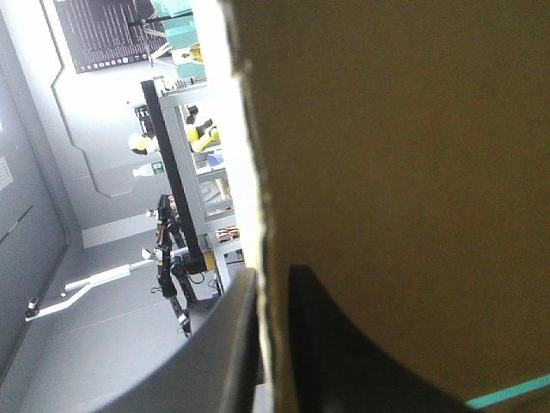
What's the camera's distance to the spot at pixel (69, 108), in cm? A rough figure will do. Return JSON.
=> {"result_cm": 559}
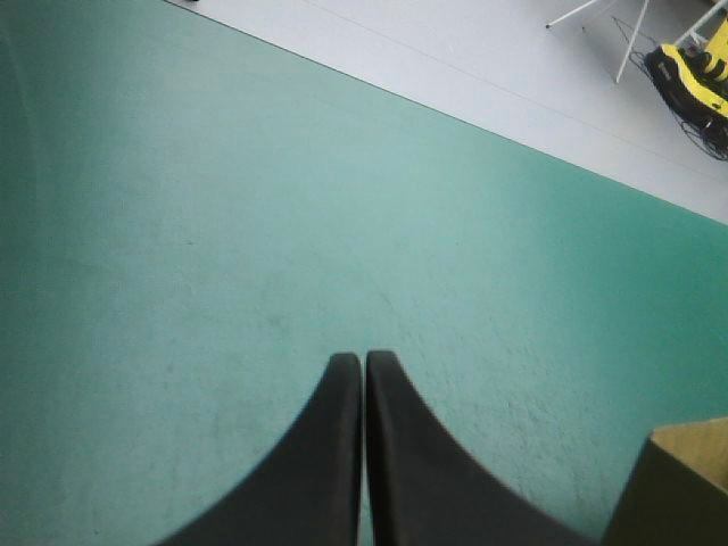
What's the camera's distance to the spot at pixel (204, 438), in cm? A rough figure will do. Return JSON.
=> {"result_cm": 29}
